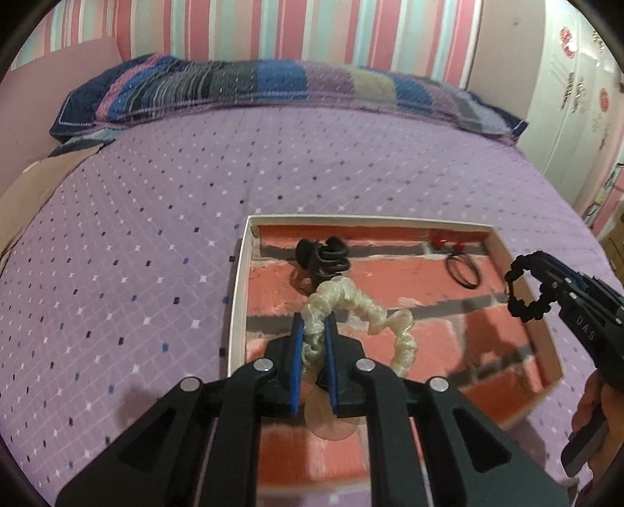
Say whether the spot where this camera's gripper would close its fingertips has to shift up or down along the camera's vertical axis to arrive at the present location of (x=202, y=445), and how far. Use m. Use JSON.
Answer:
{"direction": "down", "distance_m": 0.021}

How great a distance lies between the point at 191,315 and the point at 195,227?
123 mm

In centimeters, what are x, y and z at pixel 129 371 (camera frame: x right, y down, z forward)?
(-16.0, 10.1, 14.7)

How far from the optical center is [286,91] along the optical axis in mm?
640

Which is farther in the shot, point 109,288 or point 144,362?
point 109,288

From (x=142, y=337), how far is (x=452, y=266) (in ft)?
1.131

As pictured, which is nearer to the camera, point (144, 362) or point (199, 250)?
point (144, 362)

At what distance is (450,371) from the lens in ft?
0.571

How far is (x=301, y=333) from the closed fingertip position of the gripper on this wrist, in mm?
32

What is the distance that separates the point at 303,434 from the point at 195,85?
929mm

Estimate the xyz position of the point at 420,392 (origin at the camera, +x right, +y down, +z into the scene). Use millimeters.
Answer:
(36, 46, 66)

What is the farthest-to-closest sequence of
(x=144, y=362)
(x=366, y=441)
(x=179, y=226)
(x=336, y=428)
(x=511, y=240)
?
(x=511, y=240), (x=179, y=226), (x=144, y=362), (x=366, y=441), (x=336, y=428)

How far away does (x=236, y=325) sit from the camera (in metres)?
0.166

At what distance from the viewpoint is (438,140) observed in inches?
23.38

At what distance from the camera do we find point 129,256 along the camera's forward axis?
0.231 metres

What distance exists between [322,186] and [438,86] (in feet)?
3.345

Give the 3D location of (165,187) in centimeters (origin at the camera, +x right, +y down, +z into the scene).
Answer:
(-23.9, -11.2, 32.7)

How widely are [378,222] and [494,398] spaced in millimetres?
230

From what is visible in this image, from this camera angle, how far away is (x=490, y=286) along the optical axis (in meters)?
0.242

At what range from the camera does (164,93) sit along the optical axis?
22.63 inches

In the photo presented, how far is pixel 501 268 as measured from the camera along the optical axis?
0.256 m

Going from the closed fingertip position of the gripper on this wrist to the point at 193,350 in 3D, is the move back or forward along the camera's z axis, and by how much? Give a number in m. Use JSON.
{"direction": "forward", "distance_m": 0.043}

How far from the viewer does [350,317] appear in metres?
0.208

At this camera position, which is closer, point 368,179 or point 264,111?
point 368,179

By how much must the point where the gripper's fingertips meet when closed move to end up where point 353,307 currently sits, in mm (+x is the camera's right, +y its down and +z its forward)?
(23, -6, 1)

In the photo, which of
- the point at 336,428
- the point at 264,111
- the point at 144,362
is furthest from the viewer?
the point at 264,111

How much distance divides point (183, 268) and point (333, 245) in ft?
0.519
